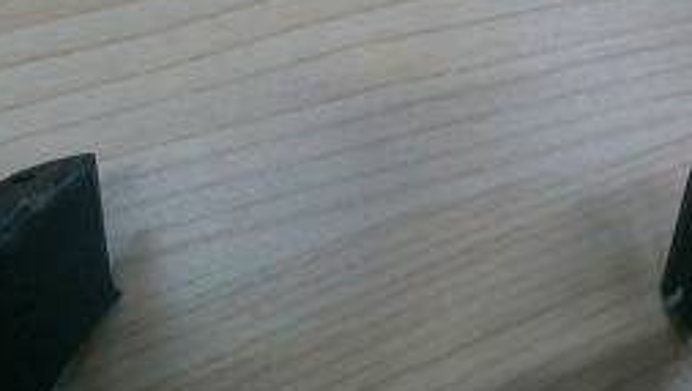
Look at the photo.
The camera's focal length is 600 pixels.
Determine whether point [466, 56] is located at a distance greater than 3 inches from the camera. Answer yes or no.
yes
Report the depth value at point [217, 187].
10.4 centimetres
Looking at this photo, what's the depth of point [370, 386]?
9.2 centimetres
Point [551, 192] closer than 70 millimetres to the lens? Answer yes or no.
no
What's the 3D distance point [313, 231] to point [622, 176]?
5.6 centimetres
